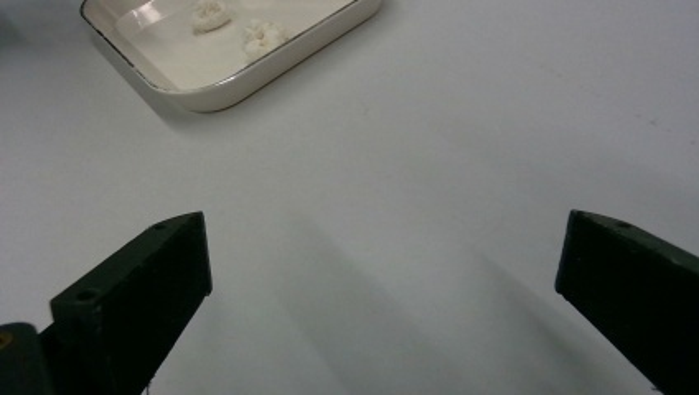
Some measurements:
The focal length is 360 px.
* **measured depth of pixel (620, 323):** 7.2 centimetres
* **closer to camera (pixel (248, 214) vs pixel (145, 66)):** Pixel (248, 214)
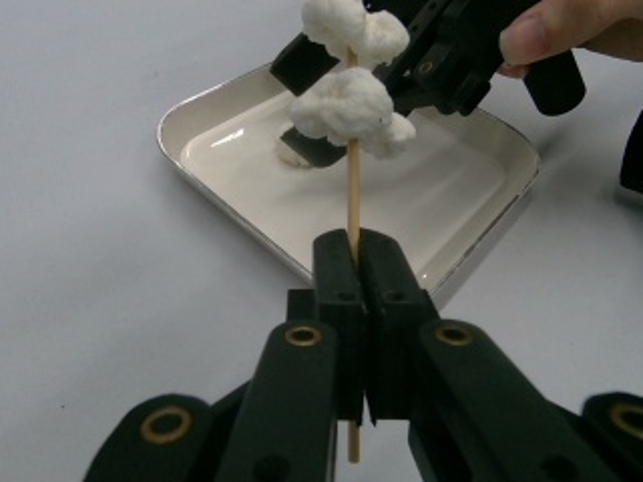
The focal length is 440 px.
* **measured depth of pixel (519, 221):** 22.0 centimetres
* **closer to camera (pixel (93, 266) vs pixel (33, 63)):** Pixel (93, 266)
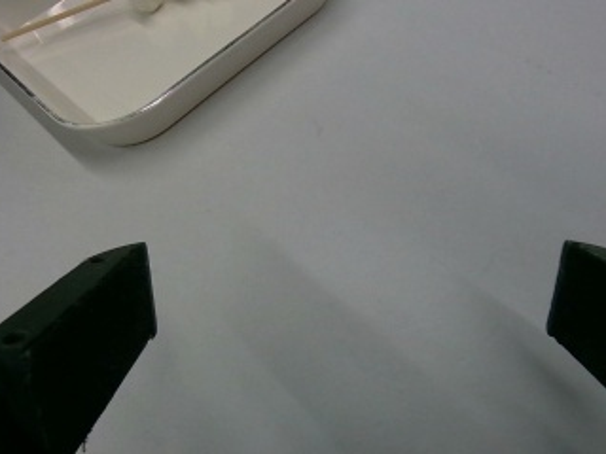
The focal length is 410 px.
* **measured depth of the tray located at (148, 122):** 15.7 centimetres
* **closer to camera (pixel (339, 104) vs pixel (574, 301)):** Pixel (574, 301)
